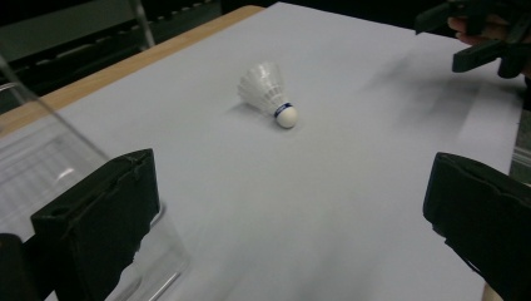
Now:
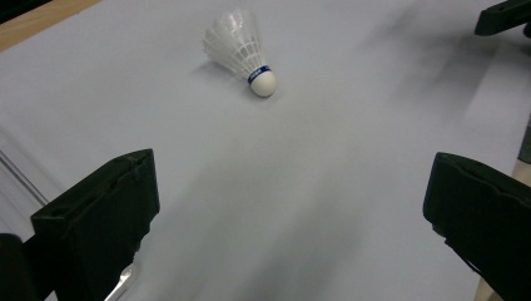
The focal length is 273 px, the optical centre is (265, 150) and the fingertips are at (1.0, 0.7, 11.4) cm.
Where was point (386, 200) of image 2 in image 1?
[394, 206]
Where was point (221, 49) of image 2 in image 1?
[252, 91]
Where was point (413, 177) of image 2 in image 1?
[417, 187]
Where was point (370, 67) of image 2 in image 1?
[374, 103]
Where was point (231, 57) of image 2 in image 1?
[260, 97]
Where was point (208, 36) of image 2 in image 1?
[242, 82]
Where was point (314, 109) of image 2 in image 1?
[330, 136]
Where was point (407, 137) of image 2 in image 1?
[409, 155]
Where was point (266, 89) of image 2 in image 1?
[289, 122]
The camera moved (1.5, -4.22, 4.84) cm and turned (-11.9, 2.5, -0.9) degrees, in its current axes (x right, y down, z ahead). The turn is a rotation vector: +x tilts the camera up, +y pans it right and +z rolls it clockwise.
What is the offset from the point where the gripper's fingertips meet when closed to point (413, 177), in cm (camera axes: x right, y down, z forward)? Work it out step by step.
Match in image 1: (417, 187)
Lens distortion: small
Corrected for the turn = (417, 187) rotated by (11.9, -2.5, 0.9) degrees = (401, 132)
Parallax in y = 132 - 177 = -45 px
Pixels from centre = 132 - 150 = -18 px
Depth = (focal length × move down - pixels from centre × move ahead) / parallax = (273 × (-4.22) - (-18) × 4.84) / (-45) = (-1152.06 - (-87.12)) / (-45) = -1064.94 / (-45) = 23.7 cm
Right of the camera = (x - centre x) × depth / focal length = (413 - 265) × 23.7 / 273 = 12.8 cm
Down from the camera = (y - centre y) × depth / focal length = (177 - 150) × 23.7 / 273 = 2.3 cm
Offset = (right, down, depth) - fingertips = (12.8, 2.3, 23.7) - (1.0, 0.7, 11.4) = (11.8, 1.6, 12.3) cm
Between the fingers? no
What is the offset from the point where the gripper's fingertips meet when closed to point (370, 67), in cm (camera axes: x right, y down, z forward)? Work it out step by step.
Match in image 1: (374, 103)
Lens distortion: small
Corrected for the turn = (374, 103) rotated by (11.9, -2.5, 0.9) degrees = (368, 45)
Parallax in y = 45 - 67 = -22 px
Pixels from centre = 45 - 150 = -105 px
Depth = (focal length × move down - pixels from centre × move ahead) / parallax = (273 × (-4.22) - (-105) × 4.84) / (-22) = (-1152.06 - (-508.2)) / (-22) = -643.86 / (-22) = 29.3 cm
Right of the camera = (x - centre x) × depth / focal length = (370 - 265) × 29.3 / 273 = 11.3 cm
Down from the camera = (y - centre y) × depth / focal length = (67 - 150) × 29.3 / 273 = -8.9 cm
Offset = (right, down, depth) - fingertips = (11.3, -8.9, 29.3) - (1.0, 0.7, 11.4) = (10.3, -9.6, 17.9) cm
Between the fingers? no
